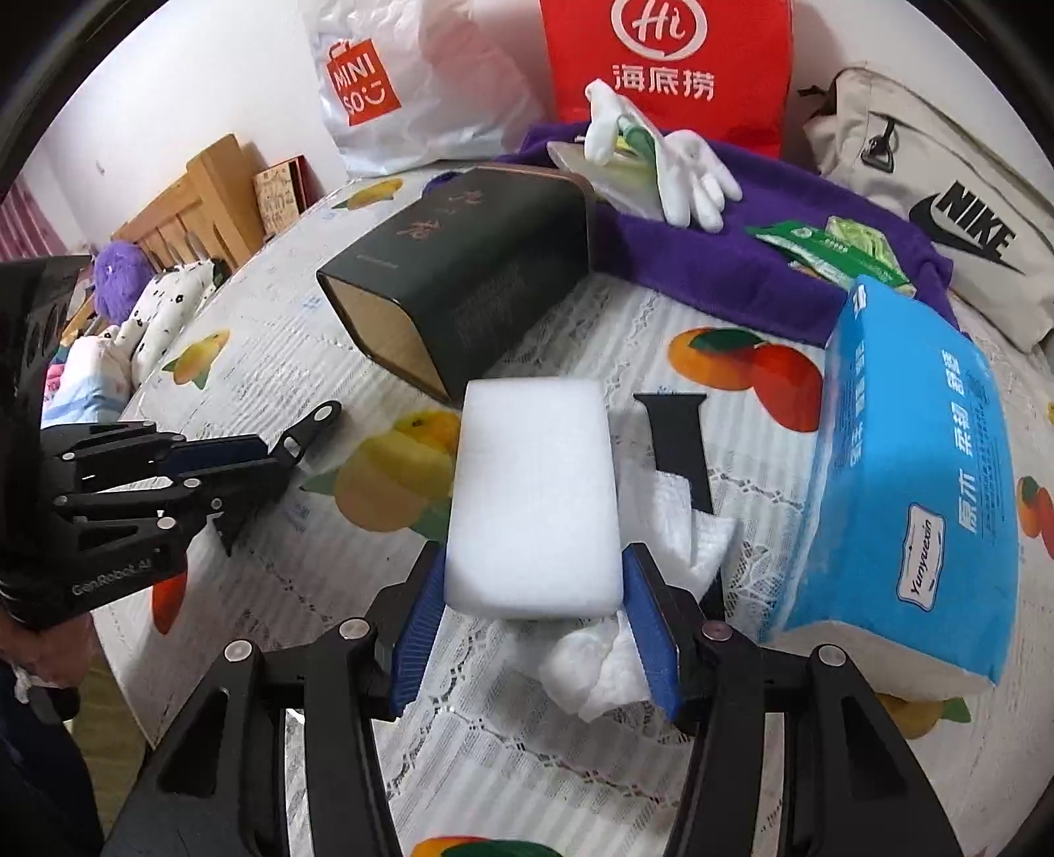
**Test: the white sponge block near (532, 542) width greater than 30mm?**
yep

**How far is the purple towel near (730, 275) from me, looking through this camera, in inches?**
6.7in

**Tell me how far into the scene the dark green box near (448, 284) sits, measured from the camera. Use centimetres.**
13.7cm

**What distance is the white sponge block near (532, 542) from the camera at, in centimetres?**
11.3cm

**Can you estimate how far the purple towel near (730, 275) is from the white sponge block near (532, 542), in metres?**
0.158m

